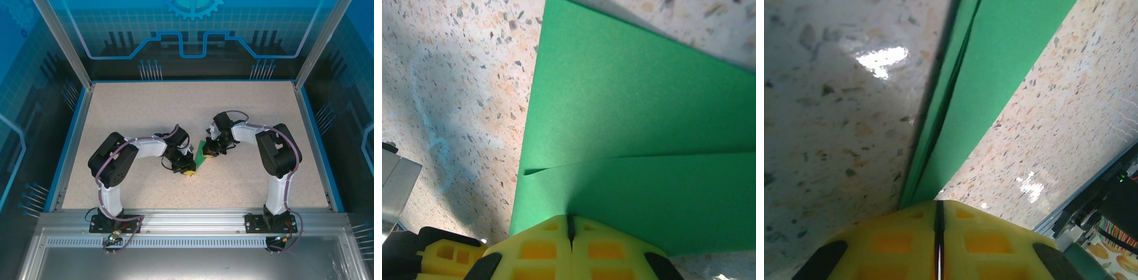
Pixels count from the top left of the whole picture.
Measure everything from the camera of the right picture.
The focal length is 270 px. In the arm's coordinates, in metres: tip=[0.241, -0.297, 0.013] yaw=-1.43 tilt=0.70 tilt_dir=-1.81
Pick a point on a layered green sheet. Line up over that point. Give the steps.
Layered green sheet: at (1004, 53)
Spot straight below the gripper: (932, 204)
Offset right in the picture ≈ 0.023 m
Offset up in the picture ≈ 0.053 m
Picture right, in the arm's axes = (cos(yaw), sin(yaw)) = (cos(-1.43), sin(-1.43)) = (0.140, -0.990)
Picture up, in the arm's axes = (-sin(yaw), cos(yaw)) = (0.990, 0.140)
Move = offset right × picture right + offset up × picture up = 0.023 × (0.140, -0.990) + 0.053 × (0.990, 0.140) = (0.056, -0.015) m
New position = tip + move = (0.241, -0.297) + (0.056, -0.015) = (0.297, -0.312) m
Length of the move = √(0.056² + (-0.015)²) = 0.058 m
Lined up before the move (within 0.02 m)? 0.058 ≥ 0.02, so no
